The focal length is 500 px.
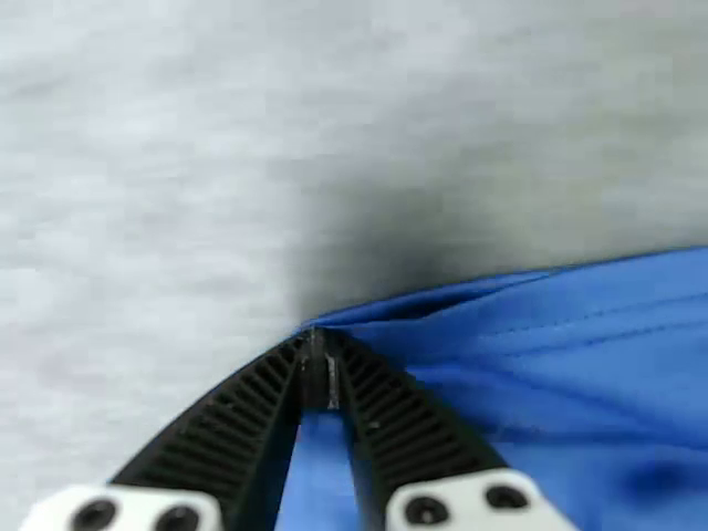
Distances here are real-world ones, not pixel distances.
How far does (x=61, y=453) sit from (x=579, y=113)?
0.158 meters

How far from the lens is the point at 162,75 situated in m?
0.091

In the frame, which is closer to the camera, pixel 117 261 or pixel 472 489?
pixel 472 489

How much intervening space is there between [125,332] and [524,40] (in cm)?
10.8

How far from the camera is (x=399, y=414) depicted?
9.6 centimetres

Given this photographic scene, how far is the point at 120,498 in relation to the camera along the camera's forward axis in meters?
0.074

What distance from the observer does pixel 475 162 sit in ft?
0.332

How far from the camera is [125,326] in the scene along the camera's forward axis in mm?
123

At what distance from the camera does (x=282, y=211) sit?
0.105 m

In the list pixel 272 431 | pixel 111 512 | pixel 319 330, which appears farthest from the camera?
pixel 319 330

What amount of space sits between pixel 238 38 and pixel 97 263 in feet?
0.194

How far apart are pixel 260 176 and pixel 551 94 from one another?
0.189 feet

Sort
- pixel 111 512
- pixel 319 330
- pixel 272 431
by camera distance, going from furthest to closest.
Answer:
pixel 319 330
pixel 272 431
pixel 111 512

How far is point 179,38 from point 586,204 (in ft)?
0.285

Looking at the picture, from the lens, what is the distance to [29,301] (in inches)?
4.64

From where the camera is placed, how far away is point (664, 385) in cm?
13.1

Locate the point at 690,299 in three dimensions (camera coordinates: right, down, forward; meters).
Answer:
(0.083, 0.009, 0.120)

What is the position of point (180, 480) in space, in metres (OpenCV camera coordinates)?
(-0.026, 0.035, 0.081)

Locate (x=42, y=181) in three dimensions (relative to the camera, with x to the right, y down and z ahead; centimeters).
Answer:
(-6.0, -1.6, 10.2)

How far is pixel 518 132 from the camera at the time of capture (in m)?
0.098

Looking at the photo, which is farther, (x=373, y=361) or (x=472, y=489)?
(x=373, y=361)

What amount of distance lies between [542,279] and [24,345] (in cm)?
12.6
